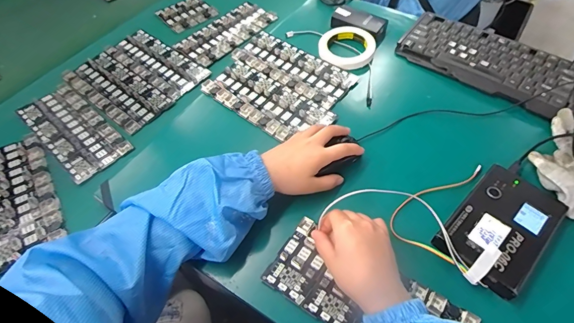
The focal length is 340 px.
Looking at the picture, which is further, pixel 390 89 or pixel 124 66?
pixel 124 66

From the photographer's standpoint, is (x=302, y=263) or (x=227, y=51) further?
(x=227, y=51)

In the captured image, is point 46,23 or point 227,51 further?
point 46,23

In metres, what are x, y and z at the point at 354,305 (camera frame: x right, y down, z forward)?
(0.076, 0.162, 0.386)

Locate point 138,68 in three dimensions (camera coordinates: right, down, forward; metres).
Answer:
(-0.292, -0.183, 0.673)

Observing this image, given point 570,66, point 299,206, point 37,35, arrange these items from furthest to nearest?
point 37,35, point 570,66, point 299,206

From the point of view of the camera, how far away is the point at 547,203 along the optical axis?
1.446 ft

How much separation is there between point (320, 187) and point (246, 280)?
0.15 meters

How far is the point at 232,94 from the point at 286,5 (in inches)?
16.56

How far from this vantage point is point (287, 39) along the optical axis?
2.262 feet

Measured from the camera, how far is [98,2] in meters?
0.85

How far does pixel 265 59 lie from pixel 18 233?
0.47m

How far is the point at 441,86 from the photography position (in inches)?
23.53

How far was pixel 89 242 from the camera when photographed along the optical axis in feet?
1.29

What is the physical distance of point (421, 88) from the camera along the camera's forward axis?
0.60 m

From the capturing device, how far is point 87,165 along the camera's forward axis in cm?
54.4

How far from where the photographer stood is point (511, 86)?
0.57 meters

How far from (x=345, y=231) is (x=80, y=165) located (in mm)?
432

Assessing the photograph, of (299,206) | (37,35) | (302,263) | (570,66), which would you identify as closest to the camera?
(302,263)

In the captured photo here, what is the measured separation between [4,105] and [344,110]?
0.61 metres

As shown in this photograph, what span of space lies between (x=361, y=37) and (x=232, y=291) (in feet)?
1.69

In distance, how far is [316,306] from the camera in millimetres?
388

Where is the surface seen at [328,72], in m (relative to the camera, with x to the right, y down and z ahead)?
(0.075, -0.162, 0.620)
